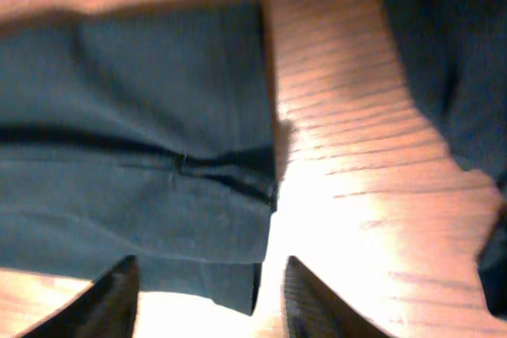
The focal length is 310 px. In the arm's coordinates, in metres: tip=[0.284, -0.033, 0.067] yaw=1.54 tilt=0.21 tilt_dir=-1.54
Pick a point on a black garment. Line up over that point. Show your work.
Black garment: at (95, 144)
Spot straight below the gripper: (239, 184)
Gap right in the picture ≈ -0.083 m
Gap up in the picture ≈ 0.011 m
Picture right, in the arm's axes = (cos(yaw), sin(yaw)) = (cos(1.54), sin(1.54)) = (0.031, 1.000)
Picture up, in the arm's axes = (-sin(yaw), cos(yaw)) = (-1.000, 0.031)
Move = gap right × picture right + gap up × picture up = -0.083 × (0.031, 1.000) + 0.011 × (-1.000, 0.031) = (-0.014, -0.083) m
Goal = tip + move = (0.284, -0.033) + (-0.014, -0.083) = (0.270, -0.116) m
Distance to move = √((-0.014)² + (-0.083)²) = 0.084 m
Lined up already (within 0.02 m)? 0.084 ≥ 0.02, so no
